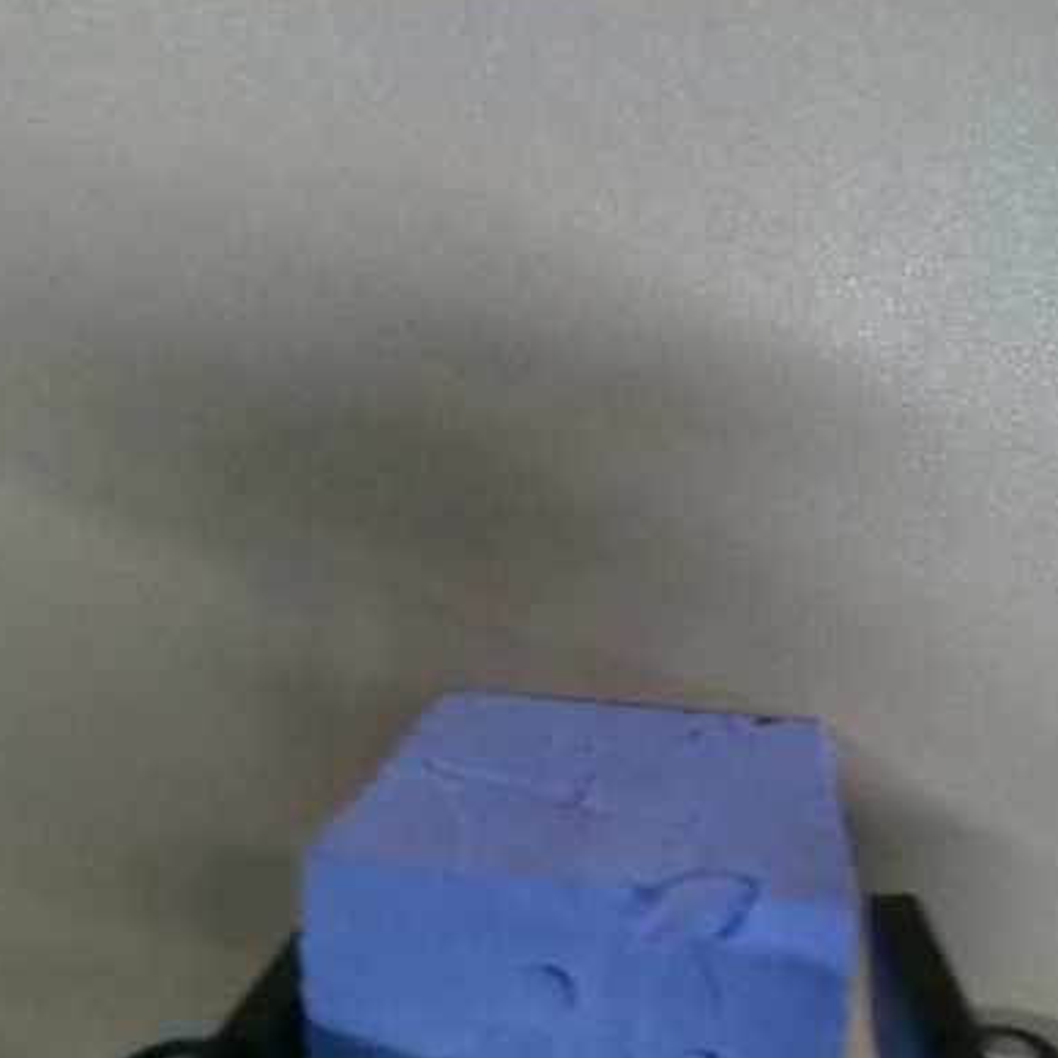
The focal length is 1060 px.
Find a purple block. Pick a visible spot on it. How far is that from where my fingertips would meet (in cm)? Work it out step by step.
Where the fingertips would meet: at (619, 928), depth ≈ 16.4 cm
Purple block: at (583, 909), depth ≈ 11.6 cm
Forward = object depth - fingertip depth = 11.6 - 16.4 = -4.8 cm
Right of the fingertips ≈ -0.1 cm
Down from the fingertips ≈ -1.9 cm
Straight-line distance = sqrt(forward^2 + right^2 + down^2) = sqrt((-4.8)^2 + (-0.1)^2 + (-1.9)^2) = 5.2 cm
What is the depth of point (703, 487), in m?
0.162
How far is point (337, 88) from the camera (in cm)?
15.4
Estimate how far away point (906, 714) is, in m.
0.167
